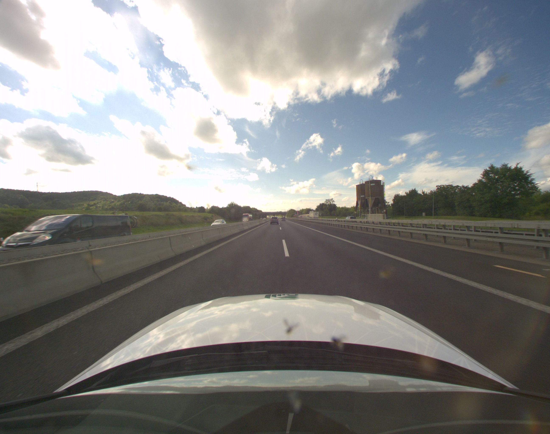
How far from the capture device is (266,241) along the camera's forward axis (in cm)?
1294

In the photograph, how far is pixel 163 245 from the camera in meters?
7.94

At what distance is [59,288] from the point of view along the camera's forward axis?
405cm

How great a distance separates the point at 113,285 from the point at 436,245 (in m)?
12.4

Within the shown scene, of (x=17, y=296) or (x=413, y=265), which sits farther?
(x=413, y=265)

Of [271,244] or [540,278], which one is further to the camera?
[271,244]

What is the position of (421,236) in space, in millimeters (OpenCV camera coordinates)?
(9886, 1443, 14286)

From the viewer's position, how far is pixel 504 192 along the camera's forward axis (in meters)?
42.2

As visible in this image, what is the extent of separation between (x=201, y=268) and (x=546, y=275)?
29.1ft

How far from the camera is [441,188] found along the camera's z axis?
208ft

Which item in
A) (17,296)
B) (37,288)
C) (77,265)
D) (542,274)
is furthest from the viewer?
(542,274)

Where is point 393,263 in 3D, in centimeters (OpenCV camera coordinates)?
(362, 149, 652)

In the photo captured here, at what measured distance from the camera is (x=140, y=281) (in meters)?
5.00

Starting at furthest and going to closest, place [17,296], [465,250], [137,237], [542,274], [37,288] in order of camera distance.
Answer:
[137,237] → [465,250] → [542,274] → [37,288] → [17,296]

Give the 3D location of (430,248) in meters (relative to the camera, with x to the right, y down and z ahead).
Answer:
(6.78, 1.44, 9.18)

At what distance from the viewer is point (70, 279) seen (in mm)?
4297

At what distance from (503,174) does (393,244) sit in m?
53.0

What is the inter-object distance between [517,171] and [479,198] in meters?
7.60

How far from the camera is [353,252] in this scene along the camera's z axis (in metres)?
8.60

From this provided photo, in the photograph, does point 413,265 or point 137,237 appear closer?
point 413,265

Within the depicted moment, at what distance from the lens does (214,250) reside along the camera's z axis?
964 cm

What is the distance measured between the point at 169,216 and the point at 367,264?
168 feet

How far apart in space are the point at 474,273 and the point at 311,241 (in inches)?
323
